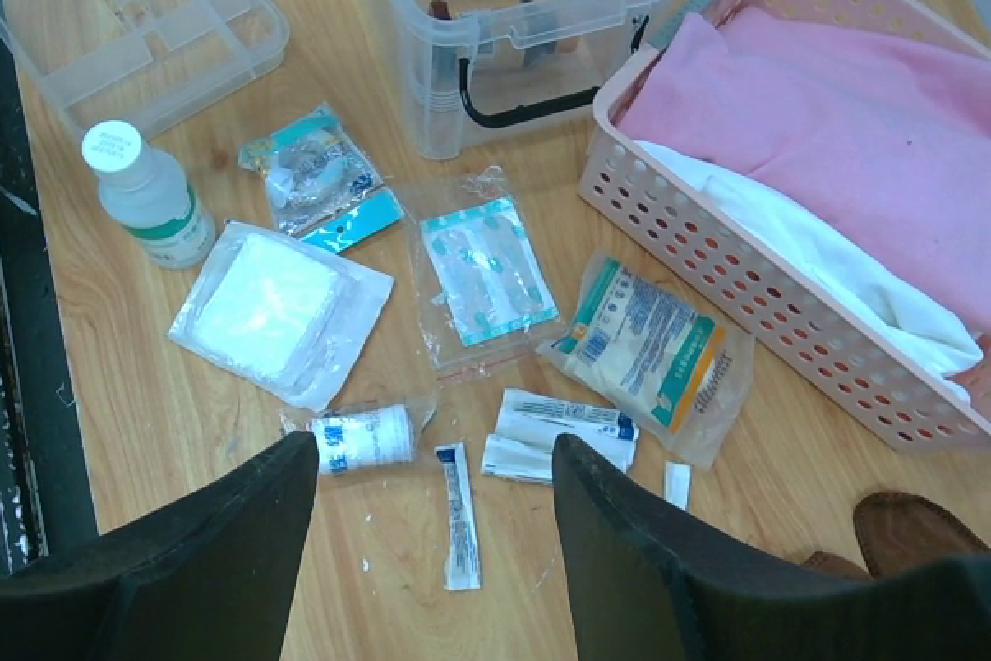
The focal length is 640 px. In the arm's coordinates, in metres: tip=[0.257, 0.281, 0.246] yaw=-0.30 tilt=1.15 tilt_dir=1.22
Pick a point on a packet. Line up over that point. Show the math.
Packet: pixel (674, 365)
Where the gripper would land: (409, 510)
Error right in the picture ≈ 0.158 m
Error up in the picture ≈ 0.084 m
Picture right, in the arm's axes = (cos(yaw), sin(yaw)) = (cos(-0.30), sin(-0.30)) = (0.955, -0.296)
Picture up, in the arm's axes = (-sin(yaw), cos(yaw)) = (0.296, 0.955)
Move = error right · picture right + error up · picture up = 0.158 · (0.955, -0.296) + 0.084 · (0.296, 0.955) = (0.176, 0.033) m
Goal = tip + move = (0.257, 0.281) + (0.176, 0.033) = (0.433, 0.314) m
Distance to move = √(0.176² + 0.033²) = 0.179 m
Lined up before moving (within 0.02 m)? 0.179 ≥ 0.02, so no
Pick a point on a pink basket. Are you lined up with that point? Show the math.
Pink basket: pixel (904, 403)
Where the gripper would land: (409, 510)
Error right in the picture ≈ 0.273 m
Error up in the picture ≈ 0.055 m
Picture right, in the arm's axes = (cos(yaw), sin(yaw)) = (cos(-0.30), sin(-0.30)) = (0.955, -0.296)
Picture up, in the arm's axes = (-sin(yaw), cos(yaw)) = (0.296, 0.955)
Move = error right · picture right + error up · picture up = 0.273 · (0.955, -0.296) + 0.055 · (0.296, 0.955) = (0.277, -0.028) m
Goal = tip + move = (0.257, 0.281) + (0.277, -0.028) = (0.534, 0.253) m
Distance to move = √(0.277² + (-0.028)²) = 0.278 m
Lined up (within 0.02 m)? 0.278 ≥ 0.02, so no
